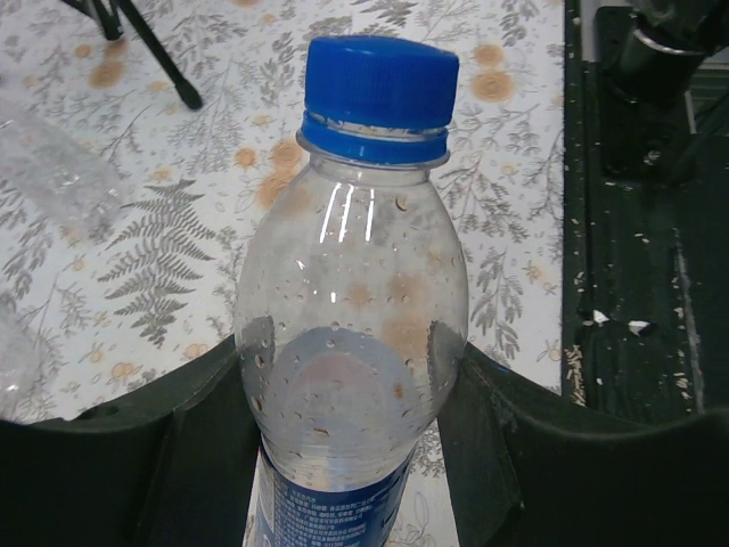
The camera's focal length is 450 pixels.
From the camera's viewpoint, the closer of the surface at (456, 358) and the surface at (224, 291) is the surface at (456, 358).
Looking at the surface at (180, 422) and the surface at (271, 290), the one further back is the surface at (271, 290).
The surface at (377, 473) and the surface at (456, 358) sit about 3.5 centimetres from each other.
Between the surface at (377, 473) and the surface at (189, 33), the lens is nearest to the surface at (377, 473).
Looking through the camera, the surface at (350, 141) is about 8.2 centimetres away.
The segment joining the surface at (180, 422) and the surface at (189, 33) has a length of 53.4 centimetres.
